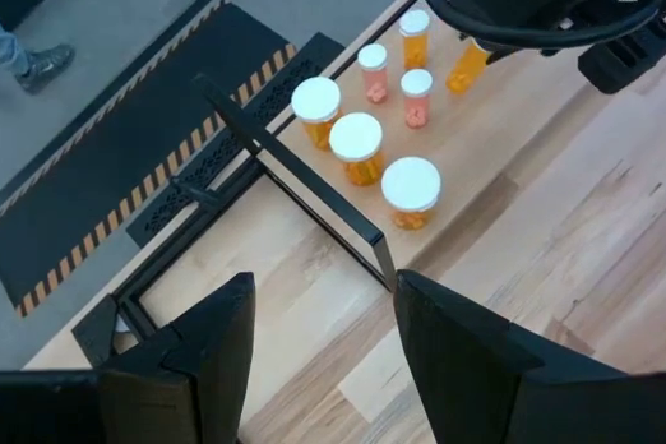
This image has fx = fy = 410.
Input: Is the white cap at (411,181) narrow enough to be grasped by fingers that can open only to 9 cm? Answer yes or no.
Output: Yes
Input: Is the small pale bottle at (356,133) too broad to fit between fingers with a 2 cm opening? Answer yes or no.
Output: Yes
